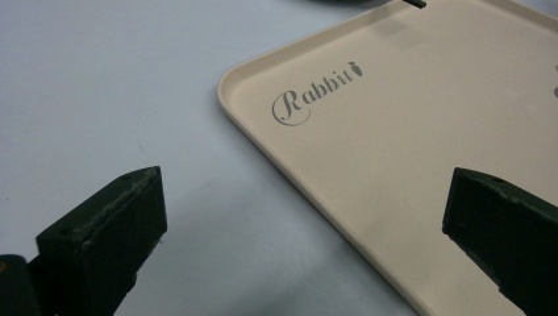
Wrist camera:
Need the closer of pixel 80,86 and pixel 248,249 to the camera.
a. pixel 80,86 b. pixel 248,249
b
Depth comparison between pixel 173,163 and pixel 313,82: which is farther?
a. pixel 313,82 b. pixel 173,163
a
Please report the distance between the lens and pixel 211,269.
a. 8 cm b. 15 cm c. 4 cm
b
What distance is pixel 220,108 from the camera at?
a. 22 cm b. 11 cm
a
Compute the depth of pixel 324,32 in camera coordinates.
a. 27 cm b. 56 cm c. 241 cm d. 116 cm
a
